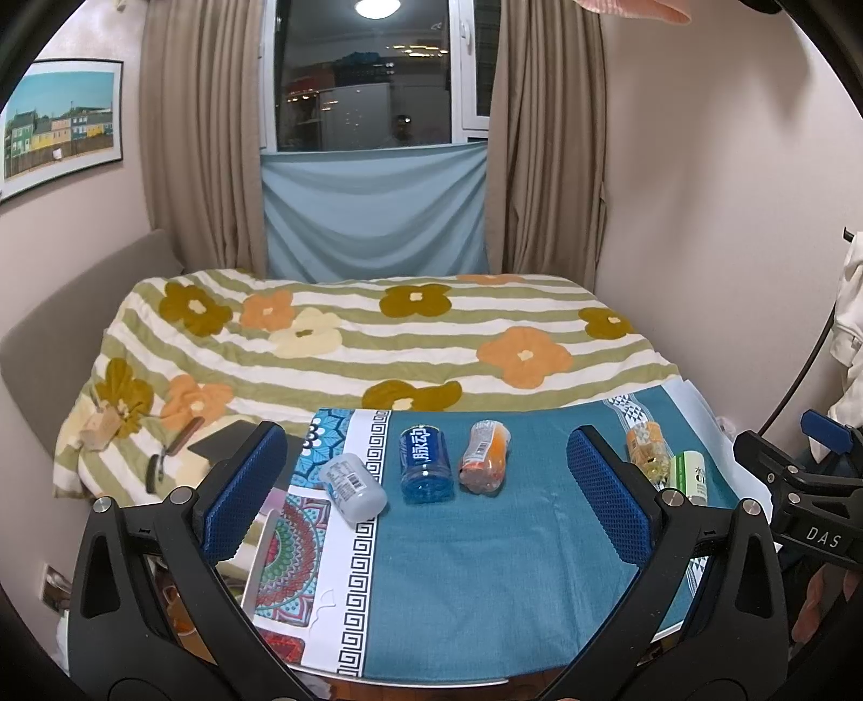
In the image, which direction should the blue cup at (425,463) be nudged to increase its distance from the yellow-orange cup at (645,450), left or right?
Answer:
left
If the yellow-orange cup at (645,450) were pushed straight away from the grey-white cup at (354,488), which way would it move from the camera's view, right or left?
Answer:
right
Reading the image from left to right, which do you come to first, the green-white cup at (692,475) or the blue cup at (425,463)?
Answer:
the blue cup
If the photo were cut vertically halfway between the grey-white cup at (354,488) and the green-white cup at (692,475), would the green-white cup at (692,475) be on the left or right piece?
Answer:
right
